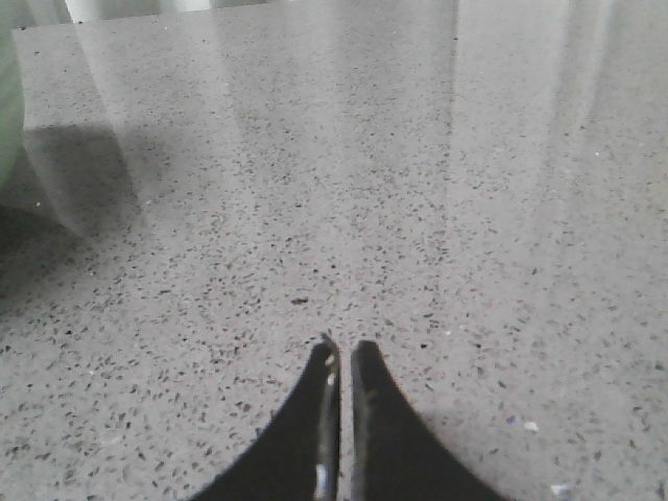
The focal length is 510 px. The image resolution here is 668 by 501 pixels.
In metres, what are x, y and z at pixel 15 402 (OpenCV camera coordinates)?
(-0.104, 0.052, 0.166)

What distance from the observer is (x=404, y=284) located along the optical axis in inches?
7.71

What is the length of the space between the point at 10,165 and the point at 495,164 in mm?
231

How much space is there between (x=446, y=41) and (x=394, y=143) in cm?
18.6

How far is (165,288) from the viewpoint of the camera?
205mm

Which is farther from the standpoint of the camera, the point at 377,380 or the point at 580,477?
the point at 580,477

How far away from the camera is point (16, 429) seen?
0.517 ft

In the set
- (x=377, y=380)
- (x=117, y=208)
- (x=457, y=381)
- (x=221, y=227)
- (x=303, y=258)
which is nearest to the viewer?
(x=377, y=380)

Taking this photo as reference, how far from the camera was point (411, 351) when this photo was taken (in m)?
0.17

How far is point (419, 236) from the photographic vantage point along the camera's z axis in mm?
219

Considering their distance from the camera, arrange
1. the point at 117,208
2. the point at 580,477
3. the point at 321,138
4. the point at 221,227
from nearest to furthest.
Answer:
the point at 580,477, the point at 221,227, the point at 117,208, the point at 321,138

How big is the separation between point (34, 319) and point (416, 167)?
0.606 ft

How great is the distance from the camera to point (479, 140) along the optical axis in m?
0.28

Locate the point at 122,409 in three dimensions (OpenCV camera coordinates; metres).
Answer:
(-0.067, 0.053, 0.160)

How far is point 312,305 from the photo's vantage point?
19.1cm

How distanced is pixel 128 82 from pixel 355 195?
25.8cm

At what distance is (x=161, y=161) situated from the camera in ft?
0.97

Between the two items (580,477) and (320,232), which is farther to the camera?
(320,232)

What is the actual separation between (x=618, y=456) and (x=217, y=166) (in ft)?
0.75

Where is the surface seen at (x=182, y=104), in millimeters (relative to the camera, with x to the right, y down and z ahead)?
(-110, -95, 363)

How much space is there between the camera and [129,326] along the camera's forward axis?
19.0 cm

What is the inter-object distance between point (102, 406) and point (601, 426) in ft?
0.49

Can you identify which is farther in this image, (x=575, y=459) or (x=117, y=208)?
(x=117, y=208)
